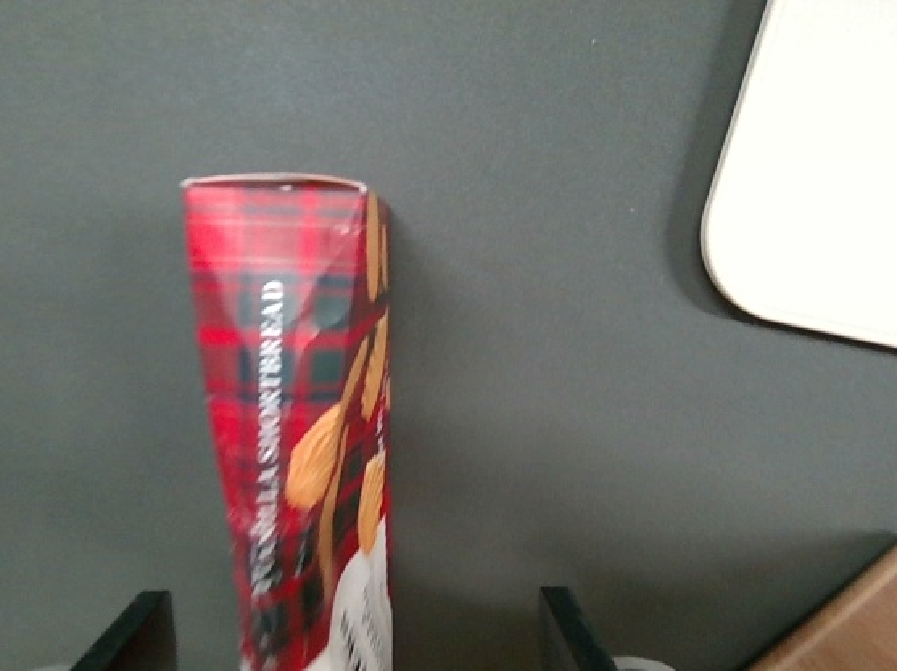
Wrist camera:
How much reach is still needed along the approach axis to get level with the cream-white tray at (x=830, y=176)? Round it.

8 cm

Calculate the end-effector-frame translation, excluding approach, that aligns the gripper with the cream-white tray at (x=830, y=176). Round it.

right 17 cm, up 12 cm

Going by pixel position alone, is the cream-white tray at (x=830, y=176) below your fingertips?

no

